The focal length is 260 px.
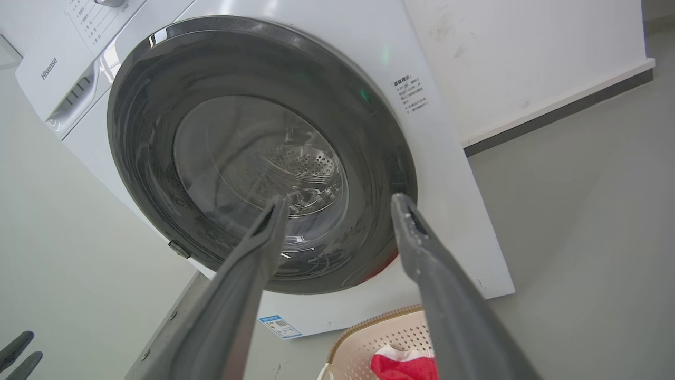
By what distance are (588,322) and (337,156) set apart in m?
0.531

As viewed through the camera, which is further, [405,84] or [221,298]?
[405,84]

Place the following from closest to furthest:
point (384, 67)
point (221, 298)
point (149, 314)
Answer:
1. point (221, 298)
2. point (384, 67)
3. point (149, 314)

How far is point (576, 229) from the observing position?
566 mm

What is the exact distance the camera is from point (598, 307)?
442 millimetres

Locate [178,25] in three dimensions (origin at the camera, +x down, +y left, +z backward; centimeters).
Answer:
(-19.0, 18.4, -30.1)

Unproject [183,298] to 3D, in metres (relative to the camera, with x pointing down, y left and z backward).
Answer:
(0.557, 0.755, -1.286)

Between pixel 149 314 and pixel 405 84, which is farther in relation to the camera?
pixel 149 314

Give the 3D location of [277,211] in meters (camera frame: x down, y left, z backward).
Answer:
(0.010, 0.022, -0.101)

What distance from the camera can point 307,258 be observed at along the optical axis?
1.698ft

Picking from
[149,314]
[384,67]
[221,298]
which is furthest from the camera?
[149,314]

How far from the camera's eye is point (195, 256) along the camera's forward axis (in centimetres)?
53.5

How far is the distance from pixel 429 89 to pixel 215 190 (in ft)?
1.362

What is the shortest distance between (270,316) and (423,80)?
0.669 metres

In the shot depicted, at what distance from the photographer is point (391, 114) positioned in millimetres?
299

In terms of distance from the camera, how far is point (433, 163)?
15.08 inches

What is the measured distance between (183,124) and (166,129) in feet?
0.083

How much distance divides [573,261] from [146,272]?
1.540 metres

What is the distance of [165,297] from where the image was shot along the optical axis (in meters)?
1.230

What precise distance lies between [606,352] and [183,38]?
2.510 feet

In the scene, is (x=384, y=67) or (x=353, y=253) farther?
(x=353, y=253)

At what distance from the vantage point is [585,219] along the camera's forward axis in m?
0.571

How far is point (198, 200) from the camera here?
494mm
